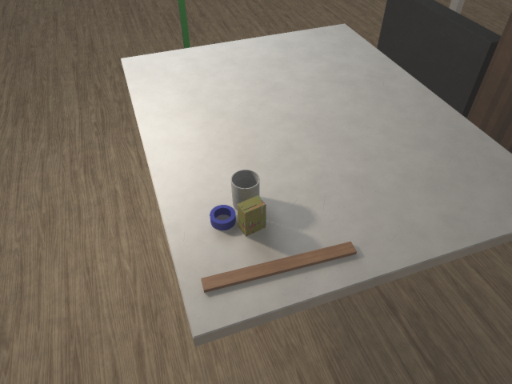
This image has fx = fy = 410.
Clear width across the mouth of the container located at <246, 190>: 5.0 centimeters
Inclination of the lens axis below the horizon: 44 deg
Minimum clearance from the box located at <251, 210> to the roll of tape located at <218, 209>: 0.9 centimeters
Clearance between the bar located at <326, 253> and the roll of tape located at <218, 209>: 9.4 centimeters
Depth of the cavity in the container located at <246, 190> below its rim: 5.6 centimeters
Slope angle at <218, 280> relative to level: 0 deg
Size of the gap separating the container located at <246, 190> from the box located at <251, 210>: 1.9 centimeters
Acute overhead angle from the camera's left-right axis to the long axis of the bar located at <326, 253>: 16 deg
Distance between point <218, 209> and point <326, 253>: 21.5 centimeters
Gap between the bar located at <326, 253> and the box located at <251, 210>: 6.9 centimeters
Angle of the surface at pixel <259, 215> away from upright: 0 deg
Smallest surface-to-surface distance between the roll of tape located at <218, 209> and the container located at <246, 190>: 1.2 centimeters
